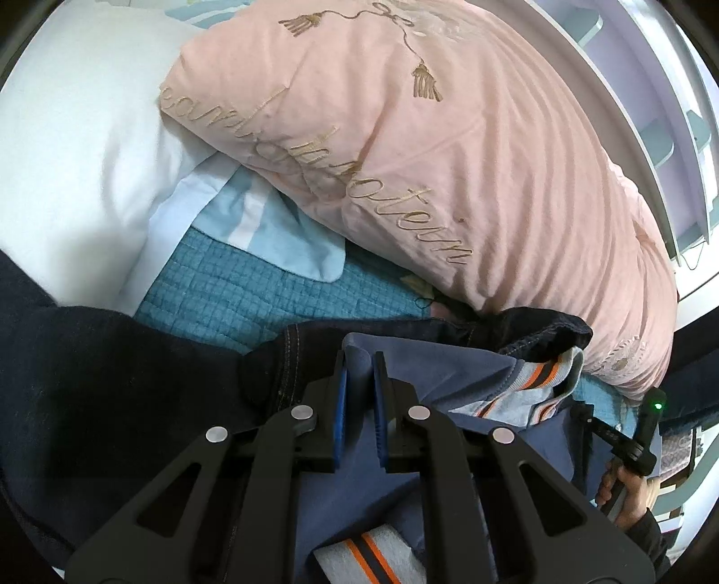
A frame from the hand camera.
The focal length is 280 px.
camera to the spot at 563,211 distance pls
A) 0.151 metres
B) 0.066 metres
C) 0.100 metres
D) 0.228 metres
A
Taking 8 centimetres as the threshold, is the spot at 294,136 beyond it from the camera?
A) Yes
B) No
A
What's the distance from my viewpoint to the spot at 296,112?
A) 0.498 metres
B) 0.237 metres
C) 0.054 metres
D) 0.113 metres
D
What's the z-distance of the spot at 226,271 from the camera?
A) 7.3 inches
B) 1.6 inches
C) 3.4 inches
A
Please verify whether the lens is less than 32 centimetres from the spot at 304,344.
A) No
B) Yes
B
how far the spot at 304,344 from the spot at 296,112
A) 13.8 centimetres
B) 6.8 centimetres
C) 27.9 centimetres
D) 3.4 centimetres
A
